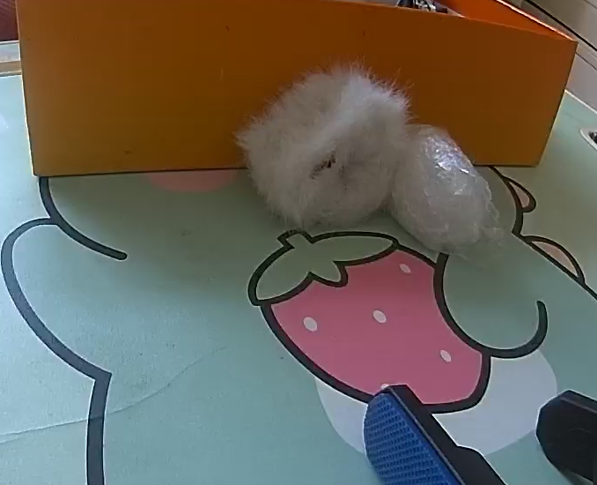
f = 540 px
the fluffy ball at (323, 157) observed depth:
16.6 centimeters
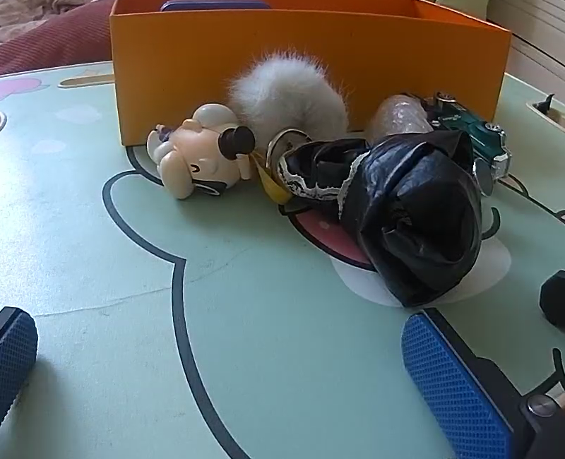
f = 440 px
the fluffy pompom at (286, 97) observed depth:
16.4 centimeters
